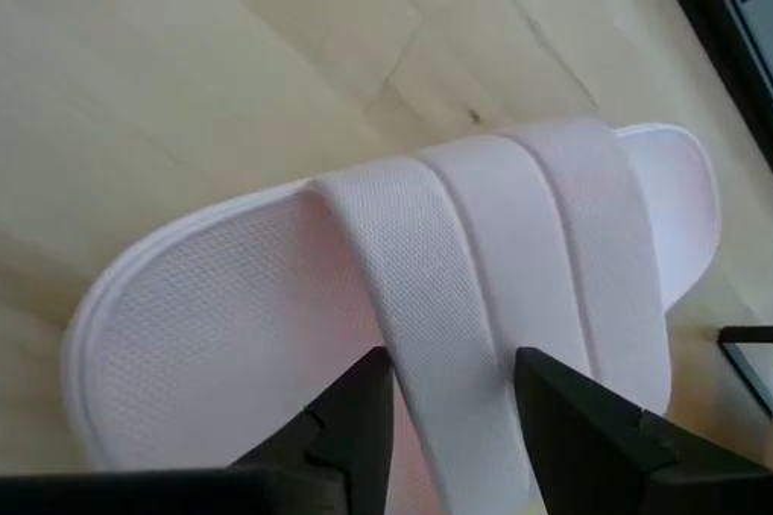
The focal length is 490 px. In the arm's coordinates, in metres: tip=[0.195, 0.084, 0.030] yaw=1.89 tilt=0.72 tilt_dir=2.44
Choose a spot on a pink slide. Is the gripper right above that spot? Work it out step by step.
Pink slide: pixel (375, 289)
Going straight down, the gripper lands at: (456, 364)
Offset right in the picture ≈ -0.021 m
Offset up in the picture ≈ 0.017 m
Picture right, in the arm's axes = (cos(yaw), sin(yaw)) = (cos(1.89), sin(1.89)) = (-0.314, 0.949)
Picture up, in the arm's axes = (-sin(yaw), cos(yaw)) = (-0.949, -0.314)
Move = offset right × picture right + offset up × picture up = -0.021 × (-0.314, 0.949) + 0.017 × (-0.949, -0.314) = (-0.010, -0.025) m
Target = tip + move = (0.195, 0.084) + (-0.010, -0.025) = (0.185, 0.059) m
Distance to move = √((-0.010)² + (-0.025)²) = 0.027 m
Lined up (within 0.02 m)? 0.027 ≥ 0.02, so no
